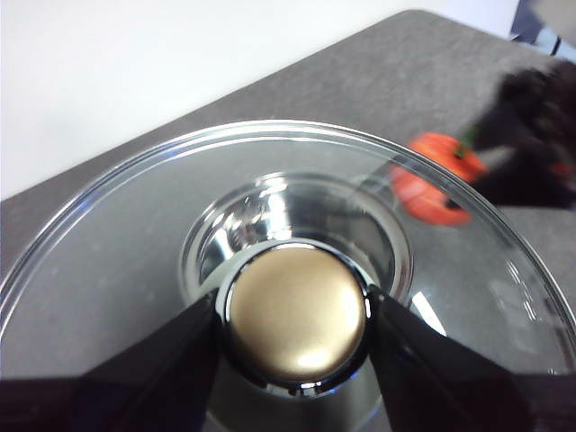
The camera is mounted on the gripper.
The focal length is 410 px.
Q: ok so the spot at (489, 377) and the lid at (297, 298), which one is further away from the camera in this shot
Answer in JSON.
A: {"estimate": "lid at (297, 298)"}
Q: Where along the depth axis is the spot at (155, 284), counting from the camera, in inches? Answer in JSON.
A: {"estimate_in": 7.4}
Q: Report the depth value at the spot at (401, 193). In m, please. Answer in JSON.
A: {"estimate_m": 0.200}
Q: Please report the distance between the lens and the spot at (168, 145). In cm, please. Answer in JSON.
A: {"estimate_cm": 19.0}
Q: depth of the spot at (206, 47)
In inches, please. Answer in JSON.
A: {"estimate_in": 31.2}
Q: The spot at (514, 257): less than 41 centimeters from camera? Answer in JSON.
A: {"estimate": true}
